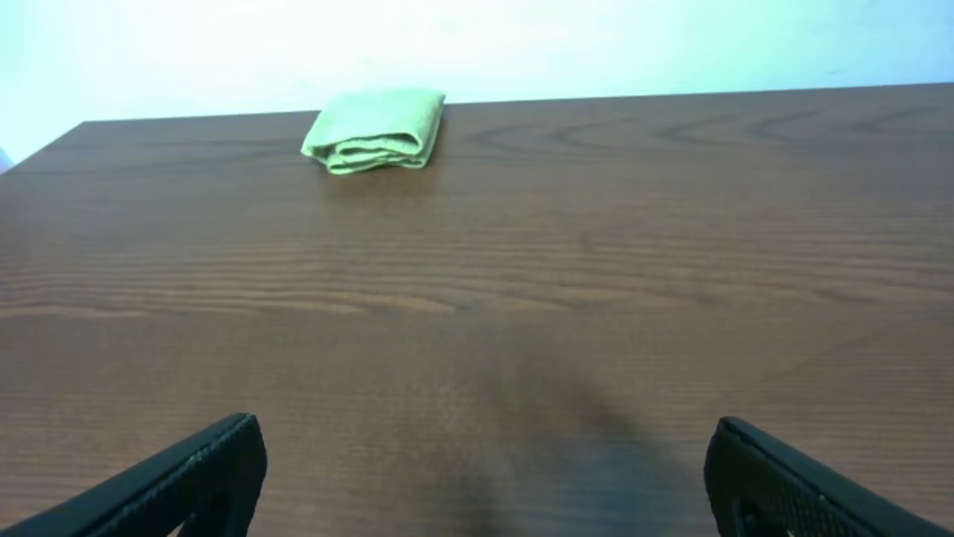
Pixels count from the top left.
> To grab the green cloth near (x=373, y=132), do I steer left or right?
Left.
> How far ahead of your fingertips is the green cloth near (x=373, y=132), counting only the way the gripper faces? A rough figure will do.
Approx. 391 mm.
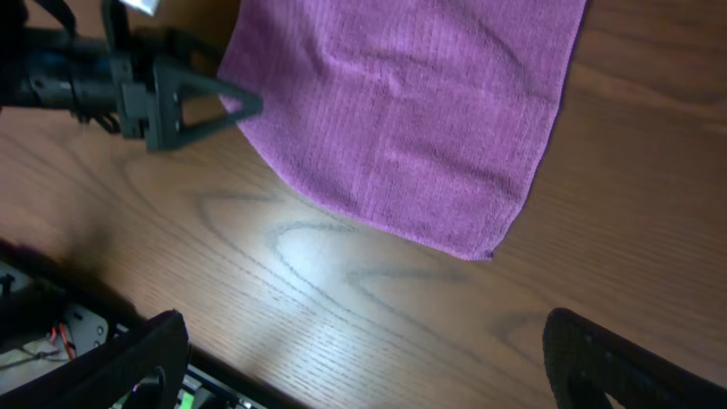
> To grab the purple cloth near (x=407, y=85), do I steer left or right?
Right.
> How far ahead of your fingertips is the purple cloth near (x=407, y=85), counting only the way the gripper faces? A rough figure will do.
Approx. 271 mm.
